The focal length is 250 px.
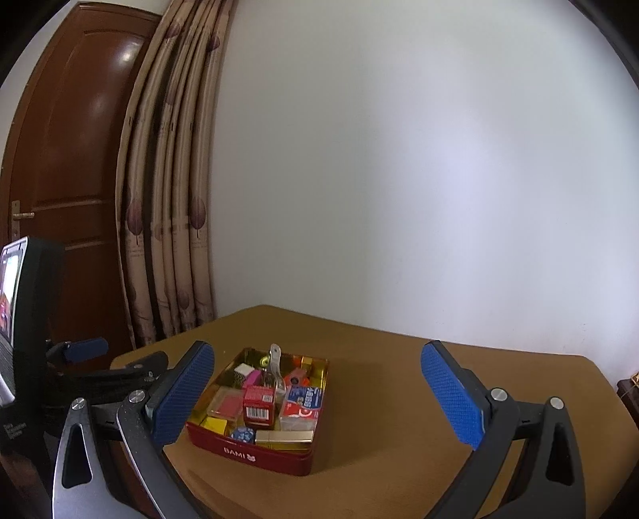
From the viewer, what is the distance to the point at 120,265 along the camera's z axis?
2.350ft

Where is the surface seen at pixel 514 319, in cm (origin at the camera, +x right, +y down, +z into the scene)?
(54.7, 13.7, 52.2)

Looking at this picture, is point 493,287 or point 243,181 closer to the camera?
point 493,287

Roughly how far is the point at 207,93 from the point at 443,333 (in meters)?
1.37

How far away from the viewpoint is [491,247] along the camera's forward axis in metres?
0.53

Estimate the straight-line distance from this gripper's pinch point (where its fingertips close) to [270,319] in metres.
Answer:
0.68

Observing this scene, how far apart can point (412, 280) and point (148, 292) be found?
964 millimetres

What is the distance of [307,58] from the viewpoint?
672 mm

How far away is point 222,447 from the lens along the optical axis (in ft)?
0.79

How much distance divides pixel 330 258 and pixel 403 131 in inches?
17.72

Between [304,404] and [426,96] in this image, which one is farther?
[426,96]

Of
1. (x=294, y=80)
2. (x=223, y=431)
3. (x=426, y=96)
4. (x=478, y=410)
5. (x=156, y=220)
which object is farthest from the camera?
(x=156, y=220)

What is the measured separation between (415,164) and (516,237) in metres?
0.34

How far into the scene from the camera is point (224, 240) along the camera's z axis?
99.1 cm

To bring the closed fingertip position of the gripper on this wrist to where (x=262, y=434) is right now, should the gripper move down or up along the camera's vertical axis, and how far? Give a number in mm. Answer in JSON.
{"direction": "down", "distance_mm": 194}

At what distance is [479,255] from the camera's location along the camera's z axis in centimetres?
55.5

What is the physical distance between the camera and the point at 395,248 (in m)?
0.67

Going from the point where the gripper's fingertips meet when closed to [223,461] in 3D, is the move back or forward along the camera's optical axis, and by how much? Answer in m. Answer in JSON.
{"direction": "forward", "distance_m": 0.112}

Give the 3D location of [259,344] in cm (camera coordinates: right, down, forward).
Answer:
(-15.4, 19.3, 60.8)

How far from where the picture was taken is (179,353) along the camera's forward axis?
50.8 cm

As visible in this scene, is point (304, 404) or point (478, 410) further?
point (304, 404)

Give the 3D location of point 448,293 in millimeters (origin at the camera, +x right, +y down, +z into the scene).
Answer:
(358, 65, 615)

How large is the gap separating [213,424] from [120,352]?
87.3 cm

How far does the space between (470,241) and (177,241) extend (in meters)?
1.05

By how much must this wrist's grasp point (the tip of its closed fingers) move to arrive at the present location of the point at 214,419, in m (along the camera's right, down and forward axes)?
(-0.153, 0.180, 0.157)

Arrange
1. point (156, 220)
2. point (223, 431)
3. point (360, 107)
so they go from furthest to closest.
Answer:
point (156, 220) > point (360, 107) > point (223, 431)

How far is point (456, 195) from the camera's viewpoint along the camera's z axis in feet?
1.83
